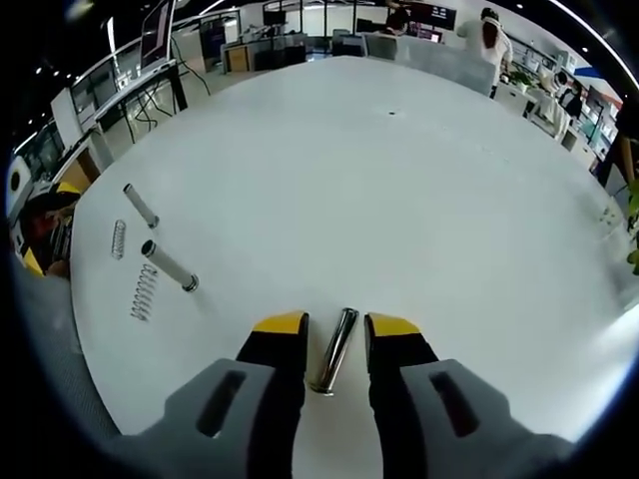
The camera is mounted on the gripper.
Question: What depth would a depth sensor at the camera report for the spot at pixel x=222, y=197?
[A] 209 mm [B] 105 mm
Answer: [A]

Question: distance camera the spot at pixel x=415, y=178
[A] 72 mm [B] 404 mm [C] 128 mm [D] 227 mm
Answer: [D]

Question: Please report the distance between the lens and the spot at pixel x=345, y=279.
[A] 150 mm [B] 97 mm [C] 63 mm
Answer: [A]

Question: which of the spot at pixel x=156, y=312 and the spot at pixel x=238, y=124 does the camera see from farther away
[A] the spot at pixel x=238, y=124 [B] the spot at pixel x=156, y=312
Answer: [A]

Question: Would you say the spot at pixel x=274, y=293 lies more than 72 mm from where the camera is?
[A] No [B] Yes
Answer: [B]

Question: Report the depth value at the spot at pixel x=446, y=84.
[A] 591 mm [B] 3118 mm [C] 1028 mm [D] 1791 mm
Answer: [A]

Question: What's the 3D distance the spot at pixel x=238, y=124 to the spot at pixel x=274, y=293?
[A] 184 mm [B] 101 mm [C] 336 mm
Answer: [C]

